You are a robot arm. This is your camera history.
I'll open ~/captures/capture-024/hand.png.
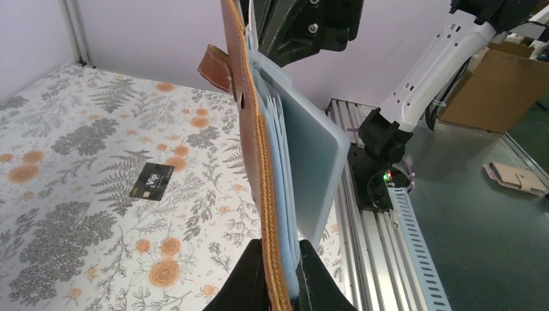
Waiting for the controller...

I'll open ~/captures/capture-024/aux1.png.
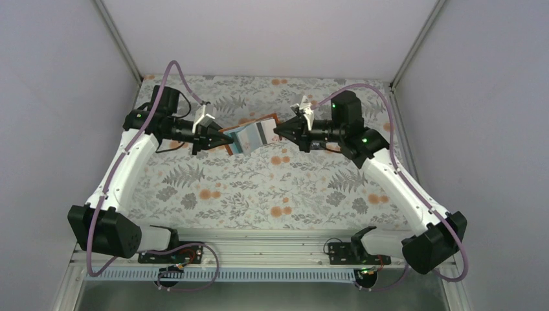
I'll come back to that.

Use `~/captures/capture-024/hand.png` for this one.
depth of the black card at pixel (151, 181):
50.0 centimeters
